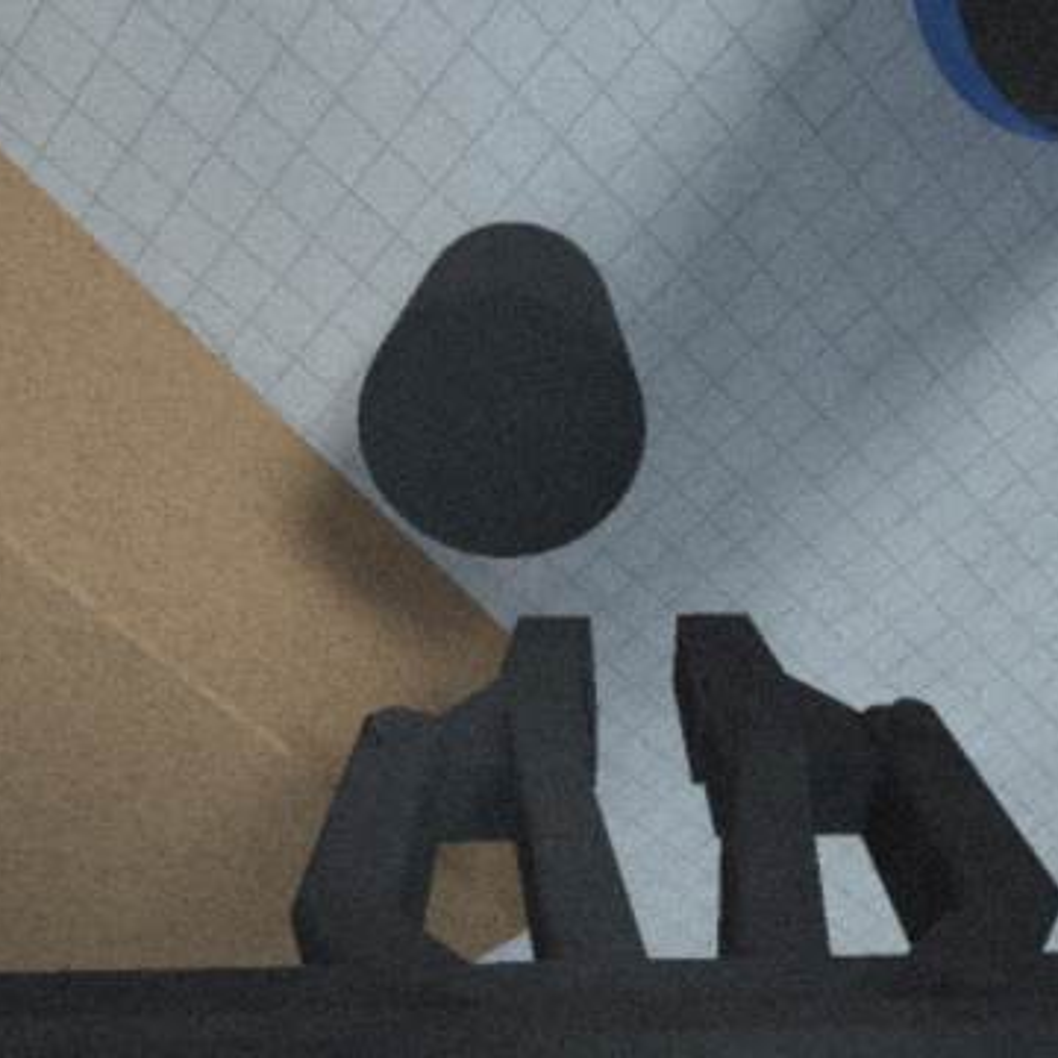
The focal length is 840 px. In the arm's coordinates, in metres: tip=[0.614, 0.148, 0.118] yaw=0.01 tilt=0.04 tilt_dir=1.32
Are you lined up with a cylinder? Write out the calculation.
Cylinder: at (504, 398)
Spot straight below the gripper: (600, 458)
Gap right in the picture ≈ -0.016 m
Gap up in the picture ≈ 0.031 m
Picture right, in the arm's axes = (cos(yaw), sin(yaw)) = (cos(0.01), sin(0.01)) = (1.000, 0.010)
Picture up, in the arm's axes = (-sin(yaw), cos(yaw)) = (-0.010, 1.000)
Move = gap right × picture right + gap up × picture up = -0.016 × (1.000, 0.010) + 0.031 × (-0.010, 1.000) = (-0.016, 0.031) m
New position = tip + move = (0.614, 0.148) + (-0.016, 0.031) = (0.598, 0.179) m
Distance to move = √((-0.016)² + 0.031²) = 0.035 m
Lined up (within 0.02 m)? 0.035 ≥ 0.02, so no
